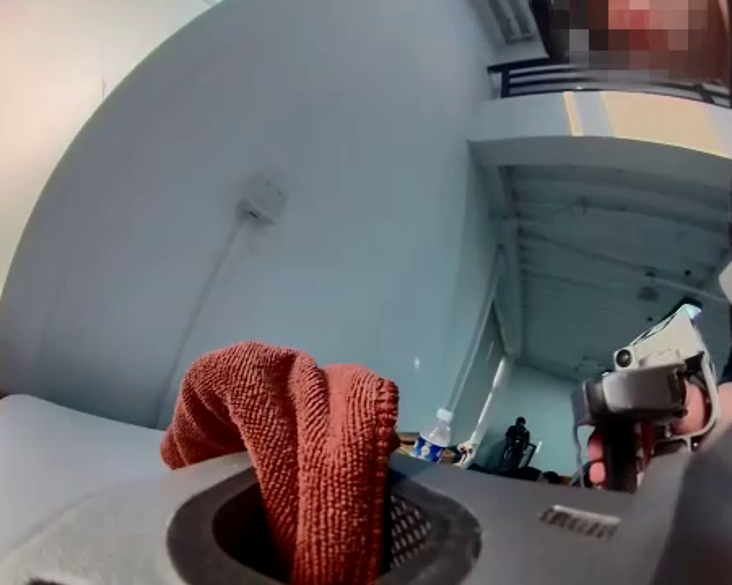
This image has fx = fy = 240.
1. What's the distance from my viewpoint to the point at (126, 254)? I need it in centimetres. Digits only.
29.8
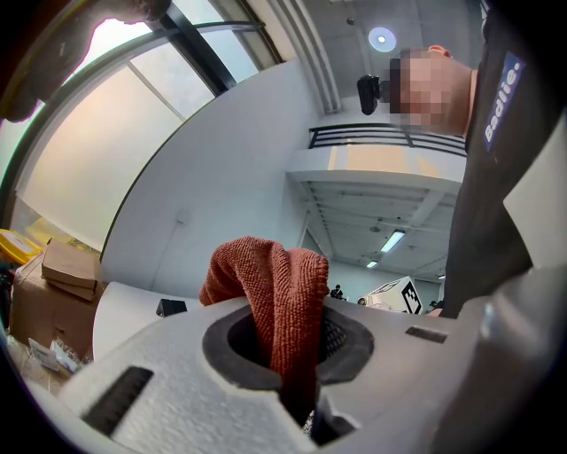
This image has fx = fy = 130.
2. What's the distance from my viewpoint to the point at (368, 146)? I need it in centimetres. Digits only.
129.0
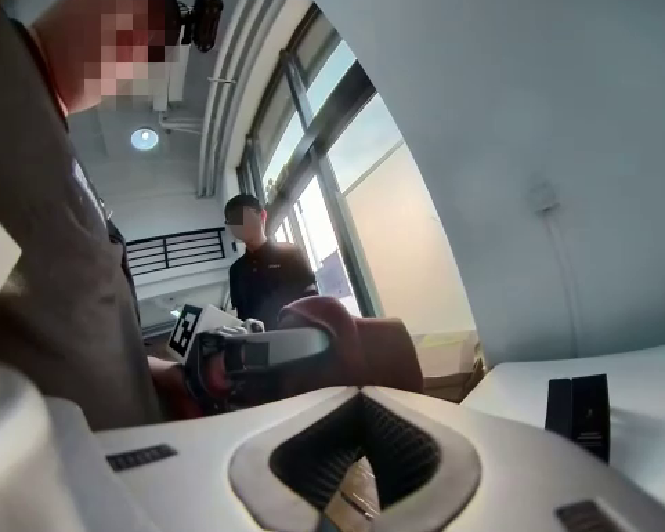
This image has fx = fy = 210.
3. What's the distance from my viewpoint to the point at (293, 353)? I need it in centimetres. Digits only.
14.2
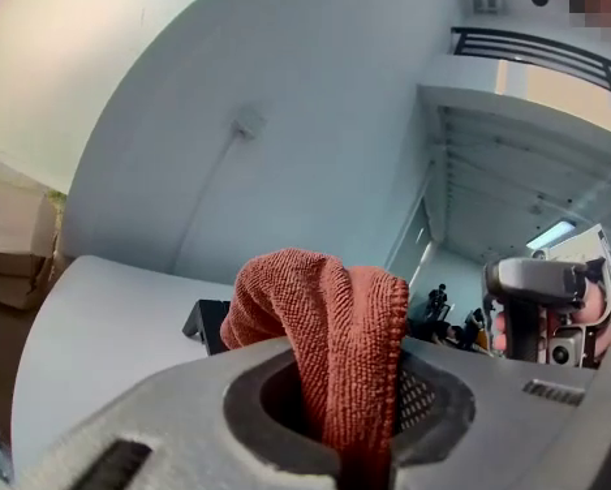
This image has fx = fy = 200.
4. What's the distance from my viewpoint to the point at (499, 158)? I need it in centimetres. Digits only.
131.1
